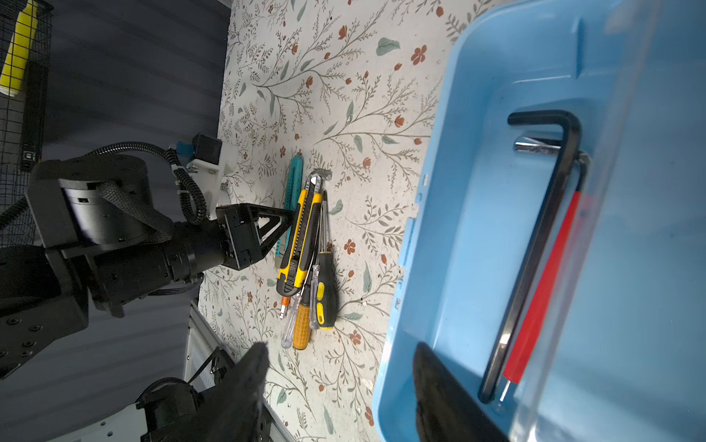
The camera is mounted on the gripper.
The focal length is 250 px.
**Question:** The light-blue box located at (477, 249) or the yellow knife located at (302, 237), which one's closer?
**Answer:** I'd say the light-blue box.

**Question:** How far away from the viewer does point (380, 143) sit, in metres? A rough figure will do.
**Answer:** 0.27 m, roughly.

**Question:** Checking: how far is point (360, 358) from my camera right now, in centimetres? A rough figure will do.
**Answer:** Its depth is about 28 cm.

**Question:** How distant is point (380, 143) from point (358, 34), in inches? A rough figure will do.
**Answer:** 5 in

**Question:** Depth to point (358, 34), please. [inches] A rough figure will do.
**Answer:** 12 in from the camera.

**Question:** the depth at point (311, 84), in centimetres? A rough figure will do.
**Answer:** 36 cm.

